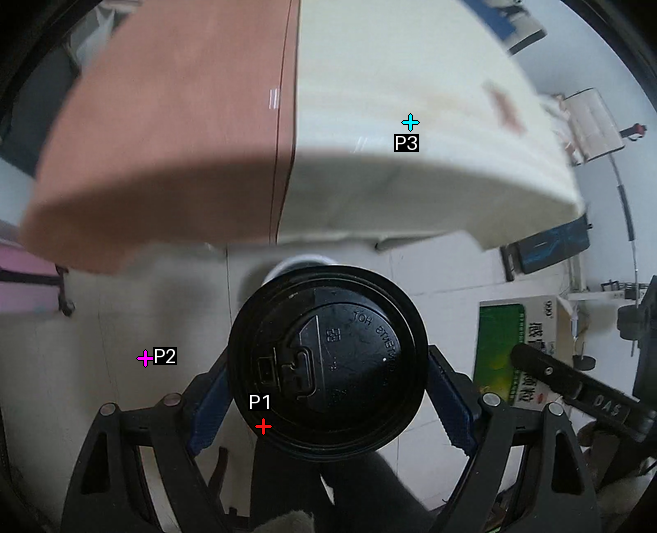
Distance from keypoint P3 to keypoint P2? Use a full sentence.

The straight-line distance between keypoint P2 and keypoint P3 is 101.3 cm.

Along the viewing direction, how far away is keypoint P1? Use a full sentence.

Keypoint P1 has a depth from the camera of 9.1 cm.

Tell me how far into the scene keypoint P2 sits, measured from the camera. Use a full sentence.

Along the camera's viewing axis, keypoint P2 is 70.3 cm out.

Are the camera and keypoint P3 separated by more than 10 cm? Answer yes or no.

Yes.

